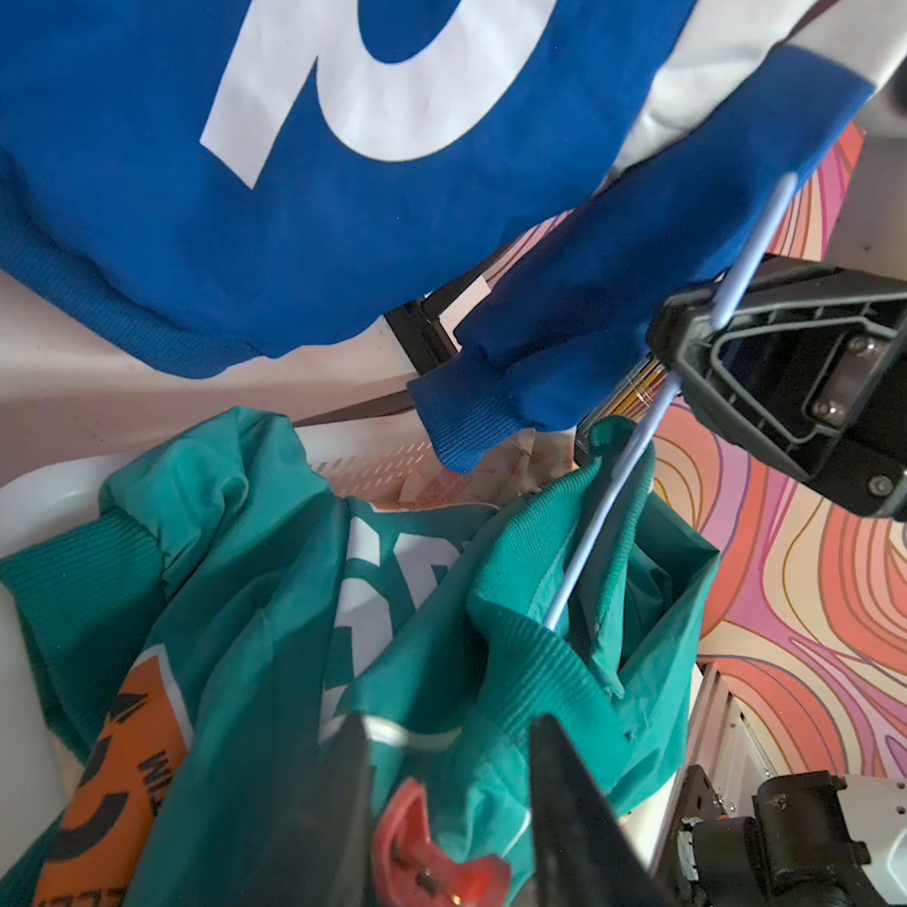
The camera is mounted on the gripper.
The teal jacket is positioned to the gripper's left.
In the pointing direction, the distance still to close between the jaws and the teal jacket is 6cm.
